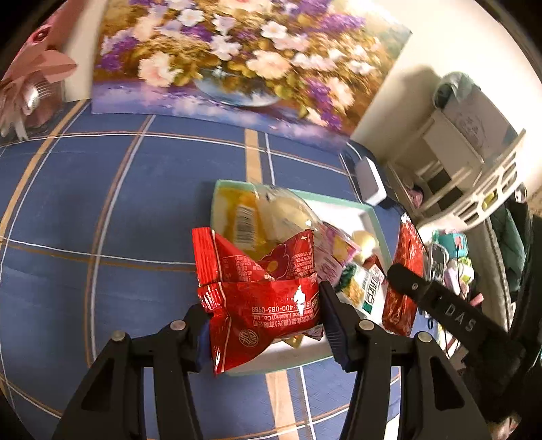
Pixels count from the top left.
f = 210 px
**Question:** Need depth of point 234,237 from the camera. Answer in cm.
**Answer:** 21.5

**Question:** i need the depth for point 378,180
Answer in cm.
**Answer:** 39.8

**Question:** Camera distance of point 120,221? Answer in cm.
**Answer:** 20.8

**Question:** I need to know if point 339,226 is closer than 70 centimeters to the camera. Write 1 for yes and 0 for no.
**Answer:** 1

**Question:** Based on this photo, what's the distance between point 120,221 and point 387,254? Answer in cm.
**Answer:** 41.1

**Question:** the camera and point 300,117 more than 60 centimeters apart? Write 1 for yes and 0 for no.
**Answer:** 0

